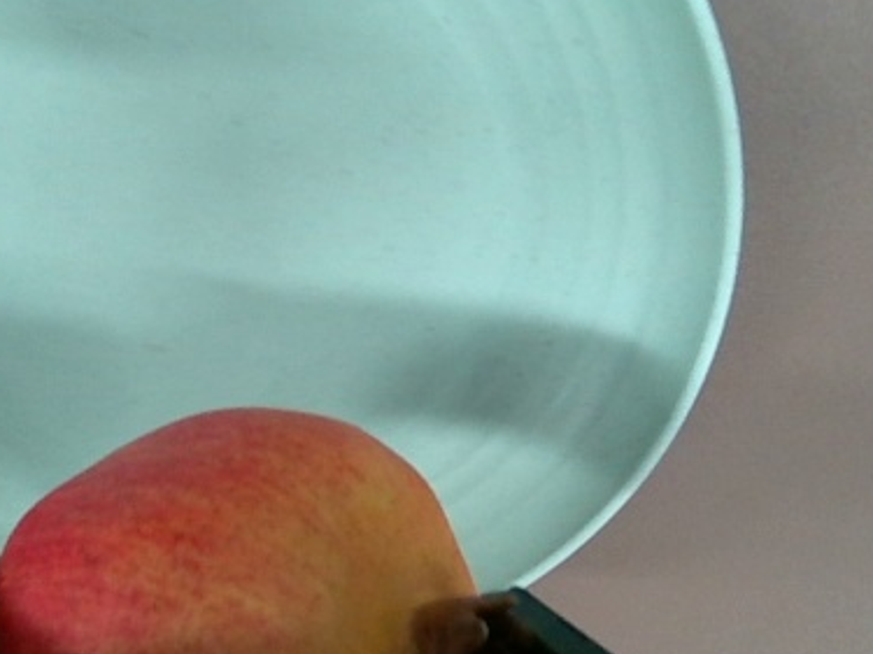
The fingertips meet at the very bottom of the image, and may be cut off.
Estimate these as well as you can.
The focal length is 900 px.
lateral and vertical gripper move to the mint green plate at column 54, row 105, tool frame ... Left 4.0 centimetres, up 10.0 centimetres.
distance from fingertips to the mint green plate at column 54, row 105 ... 11.1 centimetres.
